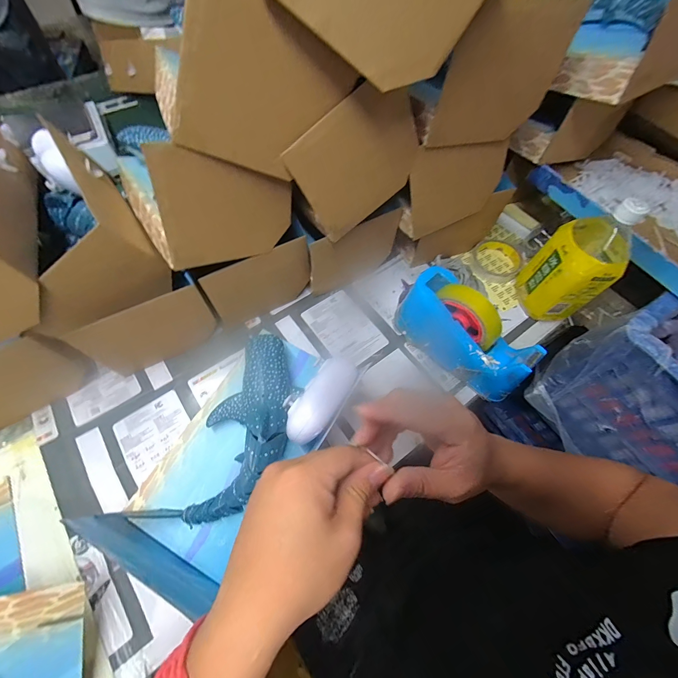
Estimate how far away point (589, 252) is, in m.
0.410
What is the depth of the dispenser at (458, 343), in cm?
43.9
